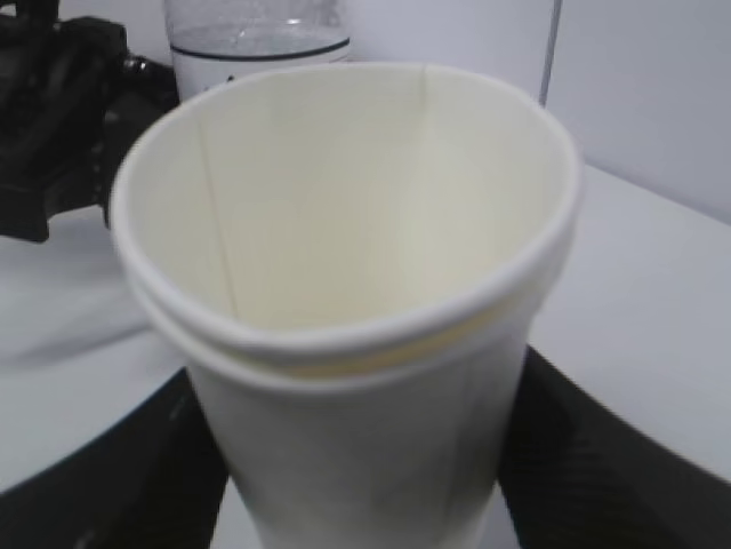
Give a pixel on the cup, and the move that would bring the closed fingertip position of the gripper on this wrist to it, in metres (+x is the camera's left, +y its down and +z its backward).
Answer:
(342, 297), offset (0.005, -0.015, -0.017)

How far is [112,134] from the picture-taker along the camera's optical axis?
246 mm

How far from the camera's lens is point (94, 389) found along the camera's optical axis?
0.766 ft

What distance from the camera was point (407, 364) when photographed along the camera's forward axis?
6.5 centimetres

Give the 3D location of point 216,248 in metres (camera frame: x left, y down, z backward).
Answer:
(0.029, -0.001, -0.108)

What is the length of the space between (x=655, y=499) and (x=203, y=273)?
0.08m

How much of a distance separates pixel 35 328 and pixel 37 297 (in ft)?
0.10

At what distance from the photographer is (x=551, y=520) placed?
3.48 inches

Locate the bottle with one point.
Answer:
[257,39]

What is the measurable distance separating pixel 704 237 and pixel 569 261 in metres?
0.09

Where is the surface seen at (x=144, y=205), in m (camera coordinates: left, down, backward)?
(0.033, -0.007, -0.084)

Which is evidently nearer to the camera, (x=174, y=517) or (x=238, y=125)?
(x=174, y=517)

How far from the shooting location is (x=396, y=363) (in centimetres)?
6.4

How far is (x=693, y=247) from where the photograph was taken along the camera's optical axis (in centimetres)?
31.4

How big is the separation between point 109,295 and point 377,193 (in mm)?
219

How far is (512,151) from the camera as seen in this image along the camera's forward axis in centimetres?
9.7

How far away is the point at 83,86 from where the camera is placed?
243 mm

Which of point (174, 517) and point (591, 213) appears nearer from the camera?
point (174, 517)

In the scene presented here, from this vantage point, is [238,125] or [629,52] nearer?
[238,125]
